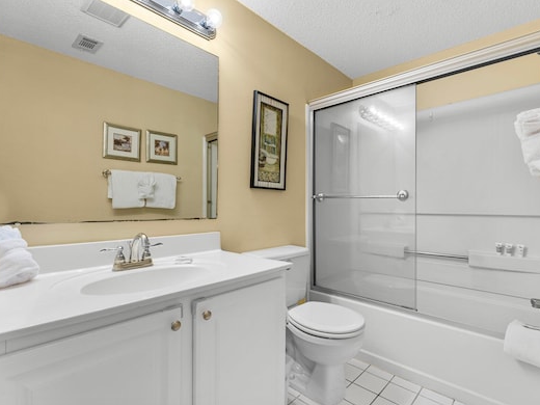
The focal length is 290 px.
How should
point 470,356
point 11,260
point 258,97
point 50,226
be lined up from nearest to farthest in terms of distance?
point 11,260 < point 50,226 < point 470,356 < point 258,97

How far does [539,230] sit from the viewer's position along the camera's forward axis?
180cm

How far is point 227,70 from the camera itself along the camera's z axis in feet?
5.78

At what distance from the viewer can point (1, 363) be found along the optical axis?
2.14 ft

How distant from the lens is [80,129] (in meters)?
1.24

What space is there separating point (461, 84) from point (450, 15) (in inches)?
21.5

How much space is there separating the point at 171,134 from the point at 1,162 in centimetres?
65

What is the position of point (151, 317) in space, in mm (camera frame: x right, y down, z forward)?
(-347, 338, 865)

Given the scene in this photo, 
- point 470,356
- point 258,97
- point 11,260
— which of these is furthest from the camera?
point 258,97

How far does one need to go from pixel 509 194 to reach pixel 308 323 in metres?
1.71

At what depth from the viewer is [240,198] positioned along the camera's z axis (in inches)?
72.0

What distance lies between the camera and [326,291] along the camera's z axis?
219cm

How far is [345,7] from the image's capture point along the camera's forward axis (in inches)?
70.6

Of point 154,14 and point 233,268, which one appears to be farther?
point 154,14

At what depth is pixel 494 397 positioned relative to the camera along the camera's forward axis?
4.51 ft

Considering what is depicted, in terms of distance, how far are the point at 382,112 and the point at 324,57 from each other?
83 cm

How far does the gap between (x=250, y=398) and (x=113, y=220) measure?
949 mm

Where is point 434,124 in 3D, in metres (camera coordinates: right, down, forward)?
(1.35, -0.64, 2.27)

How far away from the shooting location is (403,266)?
1866 millimetres

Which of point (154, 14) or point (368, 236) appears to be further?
point (368, 236)

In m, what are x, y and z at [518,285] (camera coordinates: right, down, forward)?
(1.71, 0.57, 1.85)

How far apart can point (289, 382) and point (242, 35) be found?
212 cm
